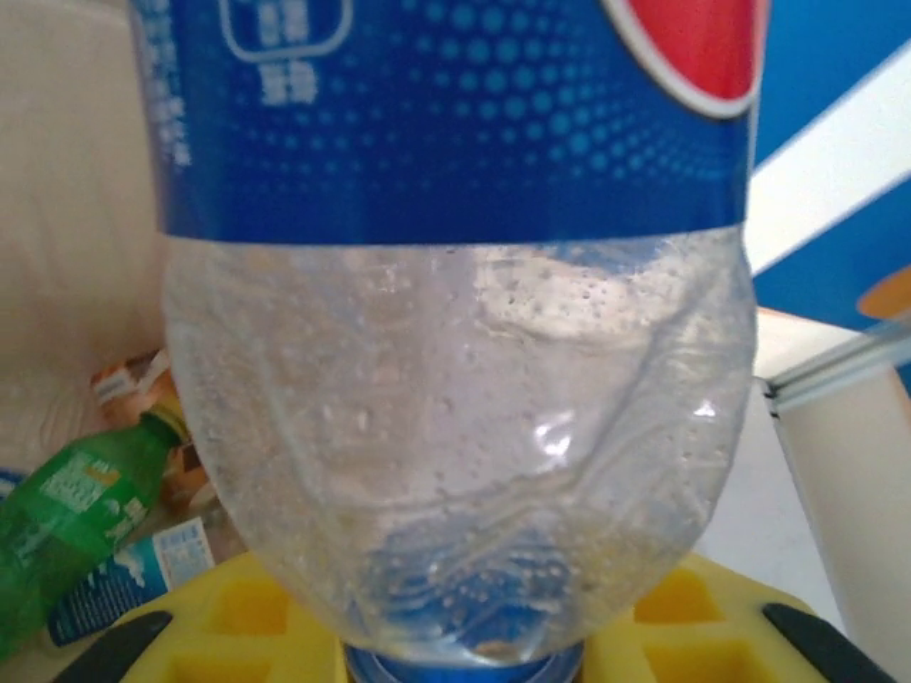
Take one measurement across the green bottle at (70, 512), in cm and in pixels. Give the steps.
Real size ≈ 5.9 cm
Edges: (33, 476), (111, 552)
Size in the image = √((111 - 33)² + (552 - 476)²) = 109 px
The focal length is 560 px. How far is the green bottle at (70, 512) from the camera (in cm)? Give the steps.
Distance from the camera = focal length × real size / size in the image = 560 × 5.9 / 109 = 30.3 cm
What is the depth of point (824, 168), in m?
0.445
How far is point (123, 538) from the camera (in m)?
0.320
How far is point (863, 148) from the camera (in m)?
0.428
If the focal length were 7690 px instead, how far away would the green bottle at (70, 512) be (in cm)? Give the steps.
Distance from the camera = focal length × real size / size in the image = 7690 × 5.9 / 109 = 416.2 cm
